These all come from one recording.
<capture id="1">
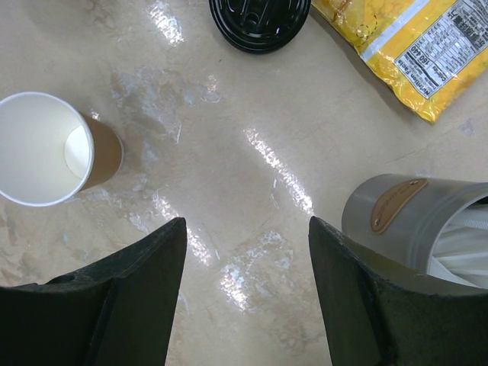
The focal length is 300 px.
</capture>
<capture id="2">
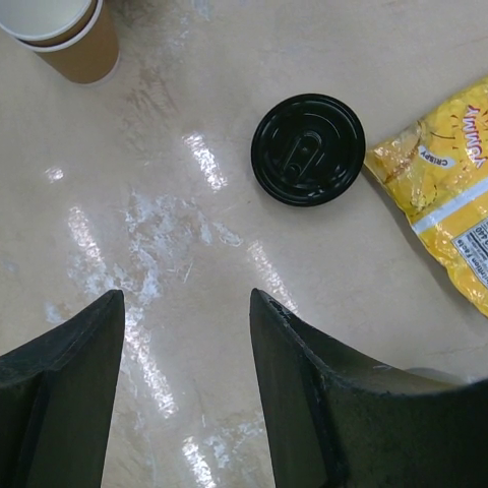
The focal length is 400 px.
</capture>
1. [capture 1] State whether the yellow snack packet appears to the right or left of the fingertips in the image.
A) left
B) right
B
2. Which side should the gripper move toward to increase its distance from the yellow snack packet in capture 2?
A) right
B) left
B
